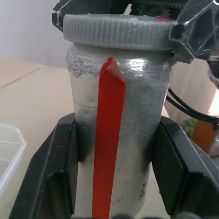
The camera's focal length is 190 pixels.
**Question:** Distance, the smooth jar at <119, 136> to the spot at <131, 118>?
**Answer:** Around 9 millimeters.

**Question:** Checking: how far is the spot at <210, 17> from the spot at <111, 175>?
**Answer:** 70 millimeters or so.

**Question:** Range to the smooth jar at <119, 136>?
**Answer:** Close to 73 millimeters.

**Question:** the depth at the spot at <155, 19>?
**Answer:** Looks like 63 millimeters.

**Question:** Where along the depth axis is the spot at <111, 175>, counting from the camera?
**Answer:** Close to 77 millimeters.

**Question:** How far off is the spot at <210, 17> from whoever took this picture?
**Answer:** The depth is 67 millimeters.

